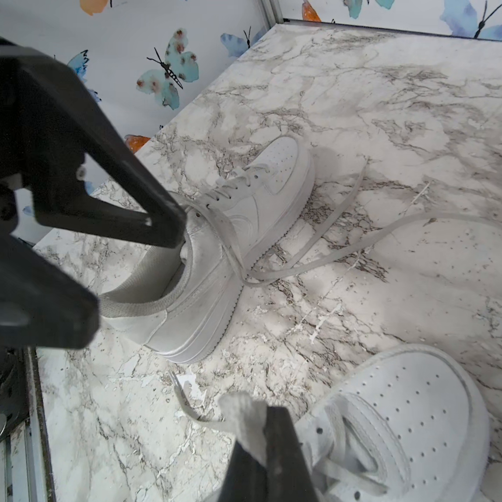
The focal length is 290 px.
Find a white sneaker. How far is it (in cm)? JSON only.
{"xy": [169, 309], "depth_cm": 24.7}
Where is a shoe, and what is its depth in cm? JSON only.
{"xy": [394, 438], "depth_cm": 16.2}
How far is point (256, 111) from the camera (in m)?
0.504
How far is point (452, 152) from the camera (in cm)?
31.2
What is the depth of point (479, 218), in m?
0.267
